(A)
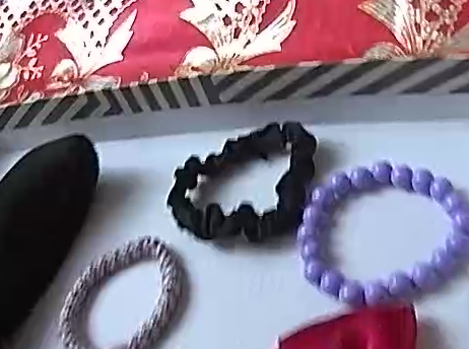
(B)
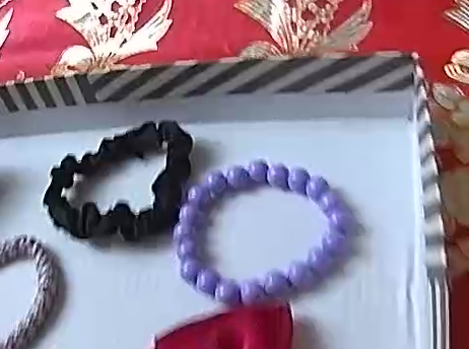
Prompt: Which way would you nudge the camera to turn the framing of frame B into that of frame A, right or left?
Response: left

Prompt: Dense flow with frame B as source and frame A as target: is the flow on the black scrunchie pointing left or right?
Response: right

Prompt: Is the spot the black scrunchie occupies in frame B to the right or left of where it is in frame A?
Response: left

